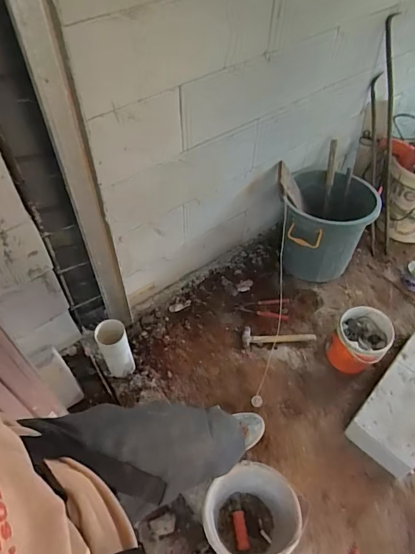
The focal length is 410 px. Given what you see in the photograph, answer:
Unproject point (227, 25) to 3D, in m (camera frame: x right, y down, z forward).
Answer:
(0.049, -0.612, 1.003)

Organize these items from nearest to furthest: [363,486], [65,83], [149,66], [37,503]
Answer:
1. [37,503]
2. [65,83]
3. [149,66]
4. [363,486]

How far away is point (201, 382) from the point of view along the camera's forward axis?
1.455 metres

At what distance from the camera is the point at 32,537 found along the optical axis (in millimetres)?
263

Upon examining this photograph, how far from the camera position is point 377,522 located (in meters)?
1.191

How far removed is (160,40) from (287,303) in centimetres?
106.0

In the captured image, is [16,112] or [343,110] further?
[343,110]

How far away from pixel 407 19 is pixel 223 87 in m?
0.761

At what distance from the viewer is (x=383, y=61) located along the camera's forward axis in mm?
1468

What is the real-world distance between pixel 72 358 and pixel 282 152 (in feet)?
3.533

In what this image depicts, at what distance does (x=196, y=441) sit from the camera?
655mm

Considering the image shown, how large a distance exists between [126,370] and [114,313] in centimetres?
22.3

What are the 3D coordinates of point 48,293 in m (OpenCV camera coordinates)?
(-0.476, 0.048, 1.233)

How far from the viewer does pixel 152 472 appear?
586 mm

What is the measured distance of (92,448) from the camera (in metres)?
0.516

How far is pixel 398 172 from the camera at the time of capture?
5.379ft

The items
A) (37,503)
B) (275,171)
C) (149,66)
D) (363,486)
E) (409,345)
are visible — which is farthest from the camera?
(275,171)

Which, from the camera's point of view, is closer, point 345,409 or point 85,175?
point 85,175

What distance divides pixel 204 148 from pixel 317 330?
2.708ft

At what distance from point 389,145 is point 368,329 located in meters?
0.725

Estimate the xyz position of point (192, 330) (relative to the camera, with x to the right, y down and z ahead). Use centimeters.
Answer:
(-5.7, 20.6, 158.1)

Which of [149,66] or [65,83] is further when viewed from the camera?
[149,66]

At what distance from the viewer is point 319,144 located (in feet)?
5.476
